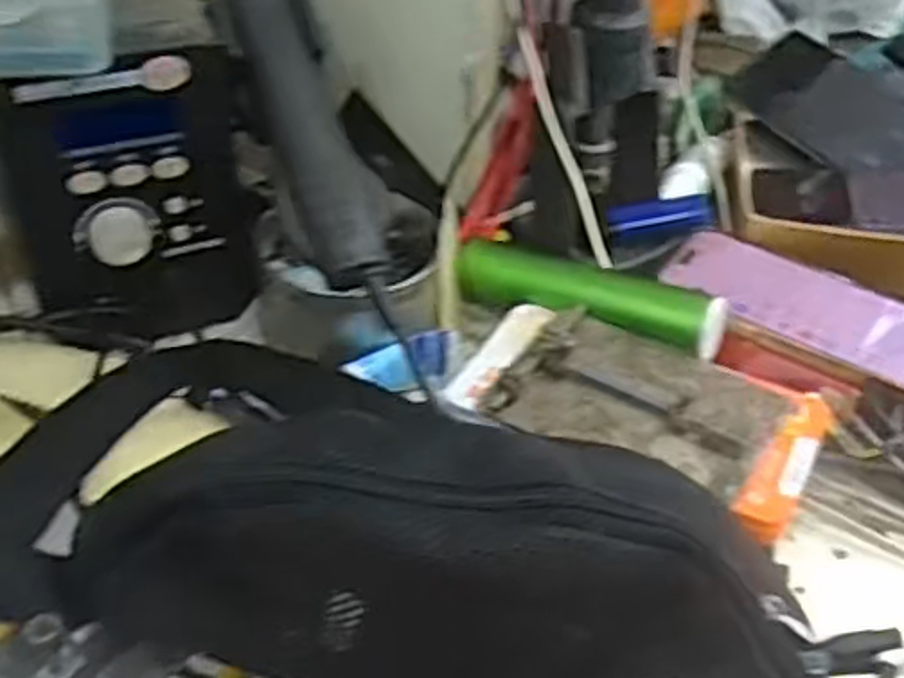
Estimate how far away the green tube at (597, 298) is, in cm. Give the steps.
Edges: (456, 265), (725, 331)
Actual size ≈ 14.6 cm
Size in pixels = sqrt((725 - 456)^2 + (331 - 265)^2) = 277 px
Focal length ≈ 1060 px
Distance from the camera = focal length * actual size / size in pixels = 1060 * 14.6 / 277 = 55.9 cm
